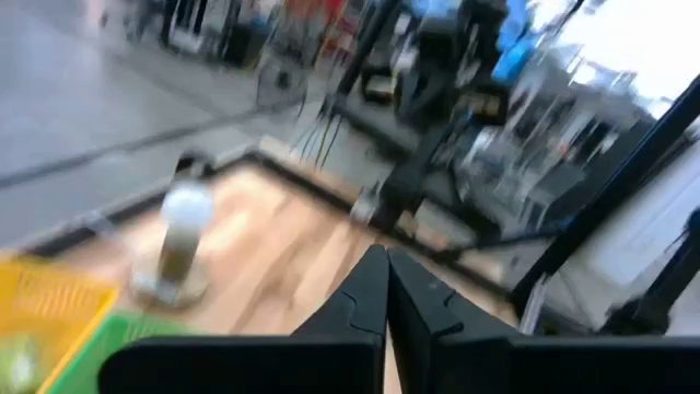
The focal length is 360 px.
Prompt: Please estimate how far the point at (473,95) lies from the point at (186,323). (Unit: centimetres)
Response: About 43.6 cm, straight-line.

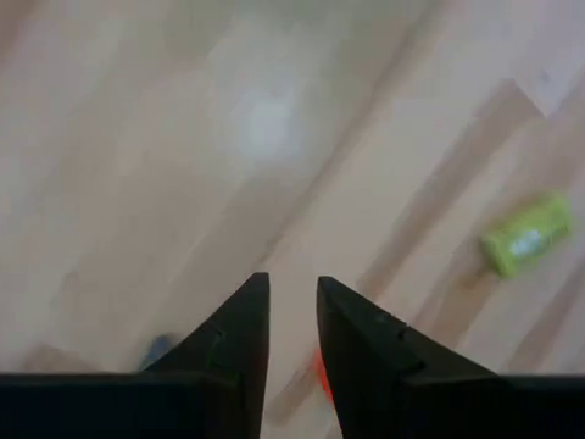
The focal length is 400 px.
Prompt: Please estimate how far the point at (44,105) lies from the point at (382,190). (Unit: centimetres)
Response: About 17.4 cm, straight-line.

